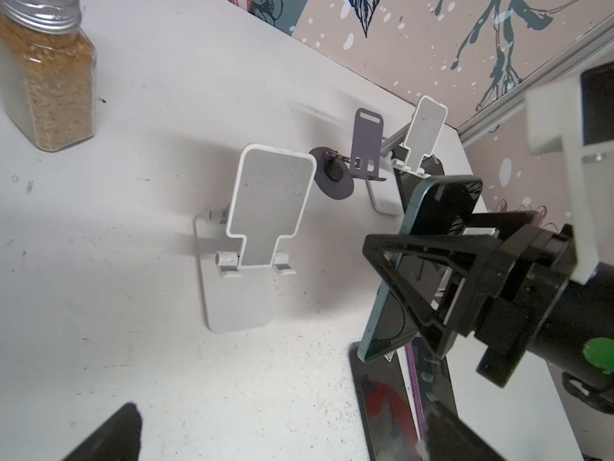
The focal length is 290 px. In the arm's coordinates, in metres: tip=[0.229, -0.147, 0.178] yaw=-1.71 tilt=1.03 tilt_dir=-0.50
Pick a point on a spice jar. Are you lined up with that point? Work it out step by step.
Spice jar: pixel (43, 53)
Where the gripper would land if it went straight down: (164, 411)
Error right in the image ≈ -0.122 m
Error up in the image ≈ 0.187 m
Image right, in the arm's axes = (cos(yaw), sin(yaw)) = (cos(-1.71), sin(-1.71)) = (-0.139, -0.990)
Image up, in the arm's axes = (-sin(yaw), cos(yaw)) = (0.990, -0.139)
Move = error right × image right + error up × image up = -0.122 × (-0.139, -0.990) + 0.187 × (0.990, -0.139) = (0.202, 0.095) m
Goal = tip + move = (0.229, -0.147) + (0.202, 0.095) = (0.431, -0.052) m
Length of the move = √(0.202² + 0.095²) = 0.223 m
Lined up (within 0.02 m)? 0.223 ≥ 0.02, so no
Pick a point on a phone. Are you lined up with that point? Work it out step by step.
Phone: pixel (396, 459)
Where the gripper would land if it went straight down: (164, 411)
Error right in the image ≈ 0.247 m
Error up in the image ≈ -0.045 m
Image right, in the arm's axes = (cos(yaw), sin(yaw)) = (cos(-1.71), sin(-1.71)) = (-0.139, -0.990)
Image up, in the arm's axes = (-sin(yaw), cos(yaw)) = (0.990, -0.139)
Move = error right × image right + error up × image up = 0.247 × (-0.139, -0.990) + (-0.045) × (0.990, -0.139) = (-0.079, -0.238) m
Goal = tip + move = (0.229, -0.147) + (-0.079, -0.238) = (0.150, -0.385) m
Length of the move = √((-0.079)² + (-0.238)²) = 0.251 m
Lined up (within 0.02 m)? 0.251 ≥ 0.02, so no
